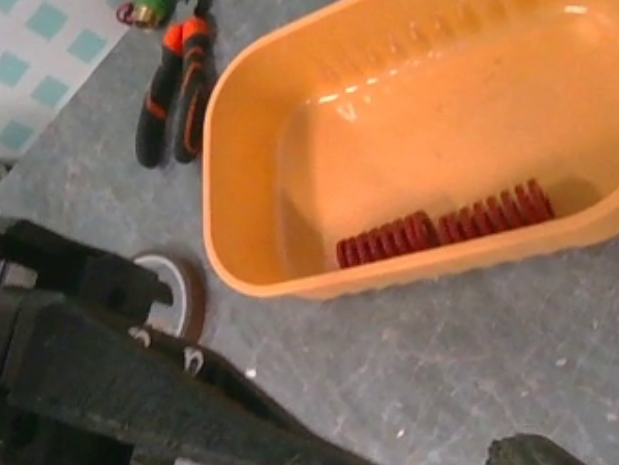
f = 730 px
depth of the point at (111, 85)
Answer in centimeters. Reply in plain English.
Looking through the camera, the point at (111, 85) is about 61.7 centimeters away.

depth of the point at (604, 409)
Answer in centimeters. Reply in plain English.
Looking through the camera, the point at (604, 409) is about 35.2 centimeters away.

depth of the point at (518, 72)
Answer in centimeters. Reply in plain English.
Looking through the camera, the point at (518, 72) is about 41.7 centimeters away.

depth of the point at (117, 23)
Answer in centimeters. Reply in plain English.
Looking through the camera, the point at (117, 23) is about 68.2 centimeters away.

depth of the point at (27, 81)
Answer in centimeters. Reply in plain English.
Looking through the camera, the point at (27, 81) is about 67.4 centimeters away.

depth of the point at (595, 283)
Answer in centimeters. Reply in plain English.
Looking through the camera, the point at (595, 283) is about 37.0 centimeters away.

